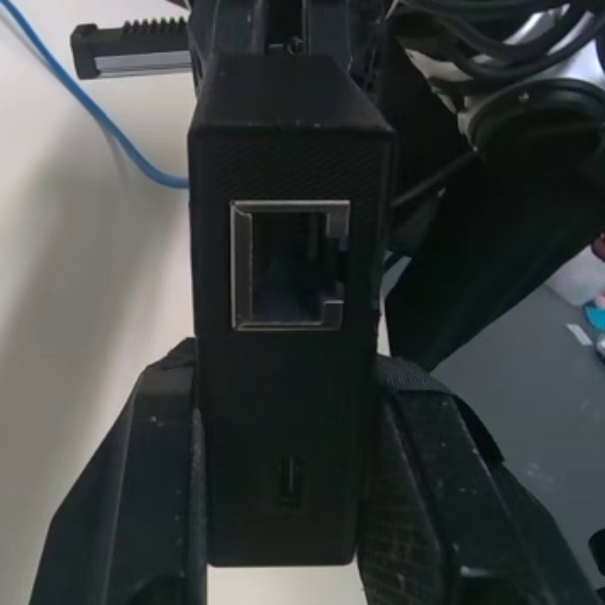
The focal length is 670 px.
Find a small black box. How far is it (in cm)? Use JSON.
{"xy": [283, 322], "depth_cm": 7.5}
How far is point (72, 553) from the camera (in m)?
0.062
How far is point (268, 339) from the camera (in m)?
0.076
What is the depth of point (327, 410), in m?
0.077
